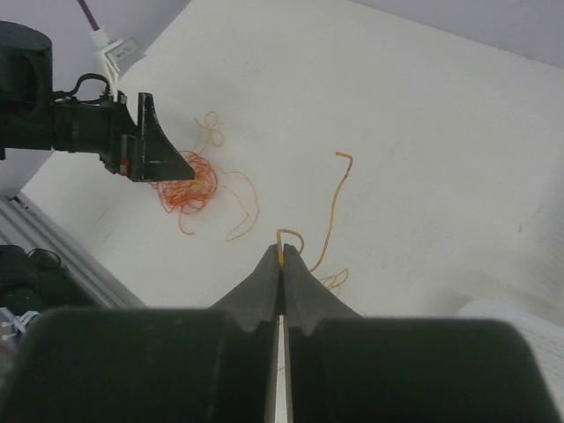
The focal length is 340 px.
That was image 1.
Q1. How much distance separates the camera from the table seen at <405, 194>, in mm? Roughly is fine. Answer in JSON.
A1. {"result_mm": 536}

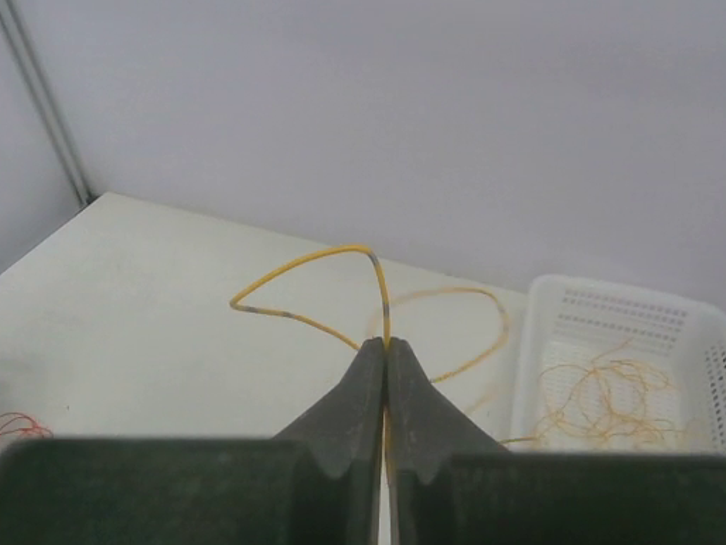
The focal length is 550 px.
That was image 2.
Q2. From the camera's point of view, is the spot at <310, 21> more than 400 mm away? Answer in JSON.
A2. {"result": true}

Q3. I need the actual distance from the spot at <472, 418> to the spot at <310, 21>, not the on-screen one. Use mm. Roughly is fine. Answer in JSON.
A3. {"result_mm": 566}

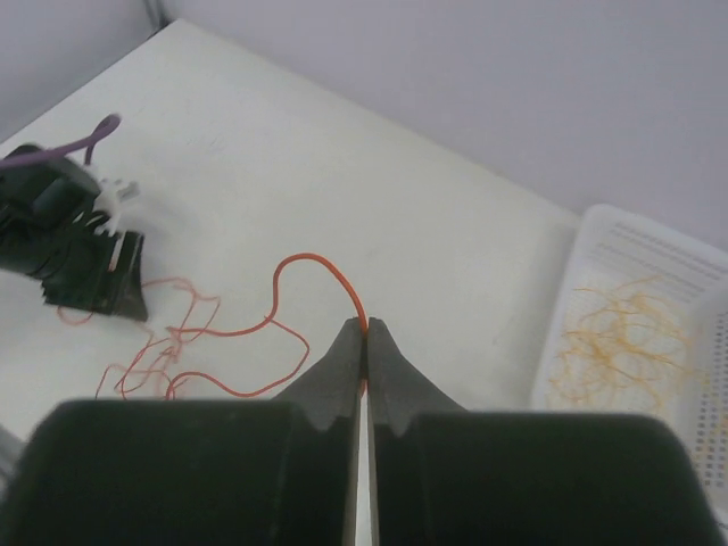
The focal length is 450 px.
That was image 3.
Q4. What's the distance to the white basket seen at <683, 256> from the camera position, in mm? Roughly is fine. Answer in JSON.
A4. {"result_mm": 627}

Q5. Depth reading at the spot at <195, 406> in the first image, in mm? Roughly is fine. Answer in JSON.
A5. {"result_mm": 29}

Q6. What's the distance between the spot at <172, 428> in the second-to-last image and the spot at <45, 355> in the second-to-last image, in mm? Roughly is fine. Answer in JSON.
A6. {"result_mm": 248}

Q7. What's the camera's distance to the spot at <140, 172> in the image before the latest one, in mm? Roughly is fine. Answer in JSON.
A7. {"result_mm": 1053}

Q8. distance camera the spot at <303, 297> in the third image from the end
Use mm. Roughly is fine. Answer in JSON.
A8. {"result_mm": 89}

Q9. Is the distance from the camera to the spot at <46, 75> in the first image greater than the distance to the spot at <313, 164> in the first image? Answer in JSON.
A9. {"result": false}

